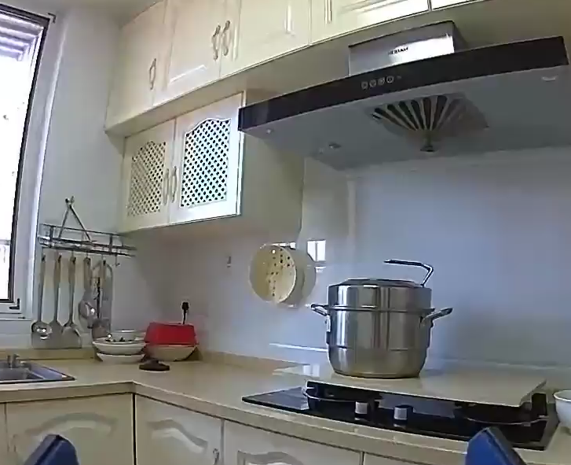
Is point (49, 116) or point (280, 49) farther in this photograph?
point (49, 116)

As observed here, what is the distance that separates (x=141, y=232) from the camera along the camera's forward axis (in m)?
1.904

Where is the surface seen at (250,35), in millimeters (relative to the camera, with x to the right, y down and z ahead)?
(-105, -615, 1425)

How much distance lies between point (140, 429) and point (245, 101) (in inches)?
42.33

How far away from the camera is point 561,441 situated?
74.4cm

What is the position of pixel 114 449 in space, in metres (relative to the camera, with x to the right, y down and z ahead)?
(-0.502, 0.621, 1.249)

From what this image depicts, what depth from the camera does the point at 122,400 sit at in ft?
4.263

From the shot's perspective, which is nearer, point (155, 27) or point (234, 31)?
point (234, 31)

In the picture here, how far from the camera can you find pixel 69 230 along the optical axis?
1771mm

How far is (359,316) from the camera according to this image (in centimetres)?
112.5

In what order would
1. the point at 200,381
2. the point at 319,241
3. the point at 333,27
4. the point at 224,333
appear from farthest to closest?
the point at 224,333 → the point at 319,241 → the point at 200,381 → the point at 333,27

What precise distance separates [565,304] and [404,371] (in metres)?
0.485

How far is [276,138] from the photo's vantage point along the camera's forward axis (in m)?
1.381

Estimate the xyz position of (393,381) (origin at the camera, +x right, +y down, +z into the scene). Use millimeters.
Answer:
(248, 331, 1045)

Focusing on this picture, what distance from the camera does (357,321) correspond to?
1127 millimetres

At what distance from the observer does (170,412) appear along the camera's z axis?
1217 millimetres

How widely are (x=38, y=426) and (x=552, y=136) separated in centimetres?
156.8

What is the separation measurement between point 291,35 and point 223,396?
1.010 metres

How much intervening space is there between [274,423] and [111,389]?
0.555 meters

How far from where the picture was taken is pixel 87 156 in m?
1.862

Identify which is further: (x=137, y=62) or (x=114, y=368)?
(x=137, y=62)

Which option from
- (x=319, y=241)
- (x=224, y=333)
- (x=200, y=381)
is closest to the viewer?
(x=200, y=381)

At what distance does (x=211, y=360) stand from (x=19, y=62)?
1.506 m
